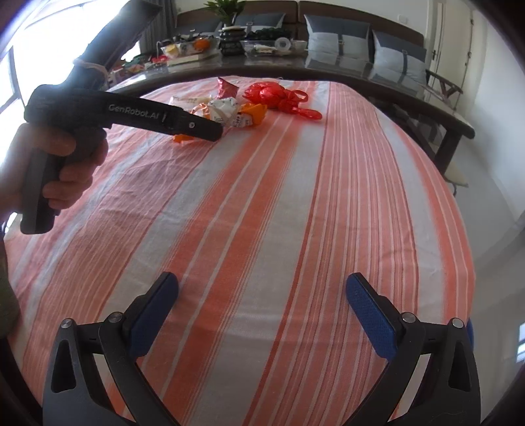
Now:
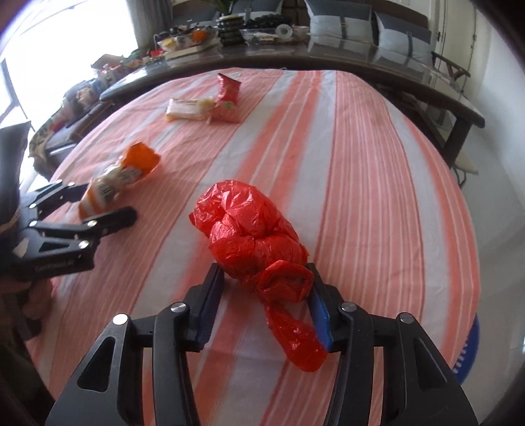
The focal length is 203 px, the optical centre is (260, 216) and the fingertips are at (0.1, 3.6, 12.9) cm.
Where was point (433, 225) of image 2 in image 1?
[421, 212]
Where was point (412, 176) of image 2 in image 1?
[399, 170]
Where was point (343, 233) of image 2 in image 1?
[332, 216]
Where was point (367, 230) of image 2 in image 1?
[356, 214]
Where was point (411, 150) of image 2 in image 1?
[398, 149]
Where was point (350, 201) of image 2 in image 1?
[339, 188]
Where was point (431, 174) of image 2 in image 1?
[419, 170]
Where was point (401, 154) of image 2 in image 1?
[389, 152]
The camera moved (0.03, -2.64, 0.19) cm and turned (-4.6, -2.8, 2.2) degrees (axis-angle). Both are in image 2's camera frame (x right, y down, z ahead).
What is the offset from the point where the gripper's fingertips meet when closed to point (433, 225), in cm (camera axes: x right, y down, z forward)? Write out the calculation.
Same point in image 1: (421, 212)
Lens distortion: too large to triangulate
Estimated depth ≈ 12.4 cm
Right of the camera ≈ 14.6 cm
Down from the camera ≈ 0.7 cm
From the fingertips = (right, down, depth) - fingertips = (14.6, 0.7, 12.4) - (0.1, 3.6, 12.9) = (14.5, -2.9, -0.5) cm
Between the fingers? no
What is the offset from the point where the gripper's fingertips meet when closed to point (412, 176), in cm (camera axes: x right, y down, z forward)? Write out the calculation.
Same point in image 1: (399, 170)
Lens distortion: too large to triangulate
Estimated depth ≈ 15.5 cm
Right of the camera ≈ 14.9 cm
Down from the camera ≈ -3.9 cm
From the fingertips = (right, down, depth) - fingertips = (14.9, -3.9, 15.5) - (0.1, 3.6, 12.9) = (14.8, -7.5, 2.6) cm
Between the fingers? no
